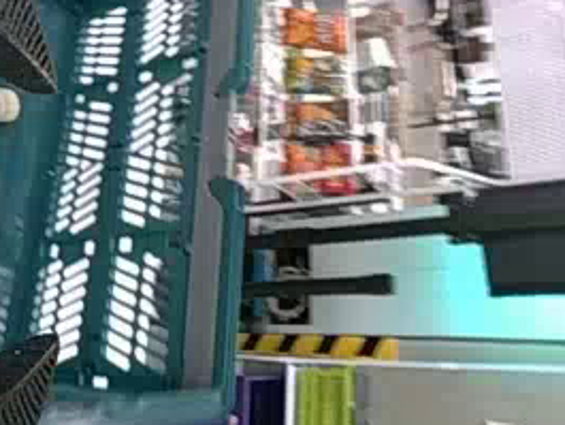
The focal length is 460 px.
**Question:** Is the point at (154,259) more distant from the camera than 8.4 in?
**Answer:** yes

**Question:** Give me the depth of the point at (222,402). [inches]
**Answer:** 12.7 in

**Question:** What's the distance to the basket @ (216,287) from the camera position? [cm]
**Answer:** 34.9 cm

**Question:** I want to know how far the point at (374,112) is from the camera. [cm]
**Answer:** 136.0 cm

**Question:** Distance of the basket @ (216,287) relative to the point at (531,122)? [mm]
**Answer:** 1229 mm

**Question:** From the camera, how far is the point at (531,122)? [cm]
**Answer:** 130.0 cm

